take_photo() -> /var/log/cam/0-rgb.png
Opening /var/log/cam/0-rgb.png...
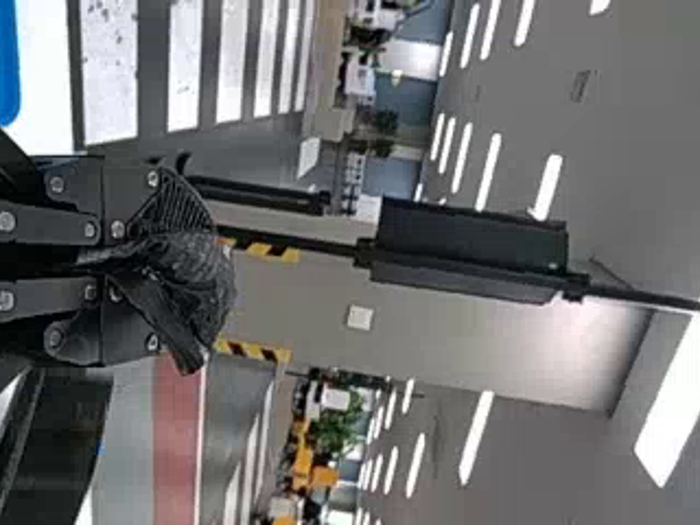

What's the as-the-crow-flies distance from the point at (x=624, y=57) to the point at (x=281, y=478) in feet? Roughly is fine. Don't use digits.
twenty-eight feet
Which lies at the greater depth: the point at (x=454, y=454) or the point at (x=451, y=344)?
the point at (x=454, y=454)
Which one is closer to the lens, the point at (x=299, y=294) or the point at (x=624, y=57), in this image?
the point at (x=299, y=294)
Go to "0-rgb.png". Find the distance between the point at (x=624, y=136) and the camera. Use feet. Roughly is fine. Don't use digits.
ten feet
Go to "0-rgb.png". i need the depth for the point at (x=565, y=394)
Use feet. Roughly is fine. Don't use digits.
nine feet
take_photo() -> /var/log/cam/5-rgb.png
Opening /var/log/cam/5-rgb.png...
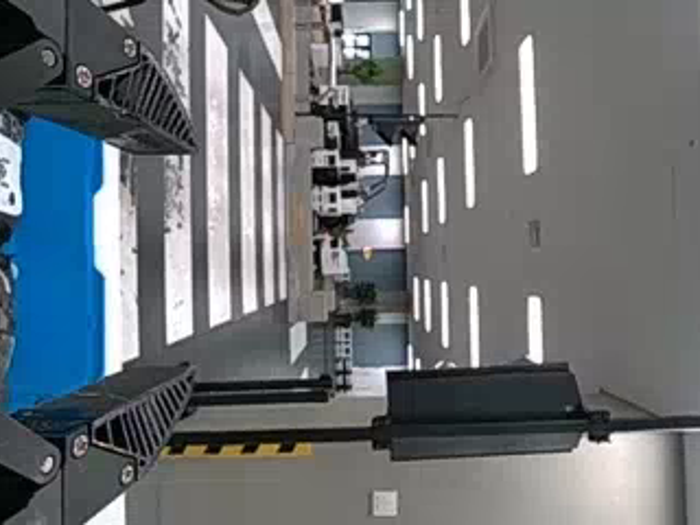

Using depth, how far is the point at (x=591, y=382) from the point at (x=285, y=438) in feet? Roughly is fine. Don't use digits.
eight feet
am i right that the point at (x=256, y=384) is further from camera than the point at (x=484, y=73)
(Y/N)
N
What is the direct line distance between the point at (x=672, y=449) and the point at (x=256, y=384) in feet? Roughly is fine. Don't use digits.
seven feet
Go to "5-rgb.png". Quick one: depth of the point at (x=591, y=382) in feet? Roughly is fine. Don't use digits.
eleven feet
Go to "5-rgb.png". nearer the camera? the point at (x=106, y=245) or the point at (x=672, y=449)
the point at (x=106, y=245)
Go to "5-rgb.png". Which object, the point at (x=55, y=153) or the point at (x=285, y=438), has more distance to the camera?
the point at (x=285, y=438)
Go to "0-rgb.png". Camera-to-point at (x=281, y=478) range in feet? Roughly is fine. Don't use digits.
twenty-nine feet
